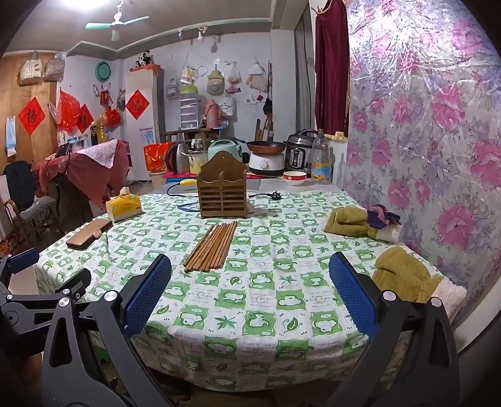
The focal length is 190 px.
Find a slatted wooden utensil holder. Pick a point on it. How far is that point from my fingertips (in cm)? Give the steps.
Where the fingertips would meet: pixel (252, 253), depth ≈ 12.9 cm
Slatted wooden utensil holder: pixel (221, 185), depth ≈ 55.5 cm
Ahead = object depth - fingertip depth = 55.5 - 12.9 = 42.6 cm
Right of the fingertips ≈ -8.5 cm
Down from the fingertips ≈ -7.9 cm
Distance = √(ahead² + right² + down²) = √(42.6² + (-8.5)² + (-7.9)²) = 44.2 cm
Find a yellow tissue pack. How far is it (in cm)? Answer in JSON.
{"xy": [122, 207], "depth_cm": 54.6}
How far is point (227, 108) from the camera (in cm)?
241.4
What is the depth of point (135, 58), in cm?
211.4
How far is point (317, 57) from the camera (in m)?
1.04
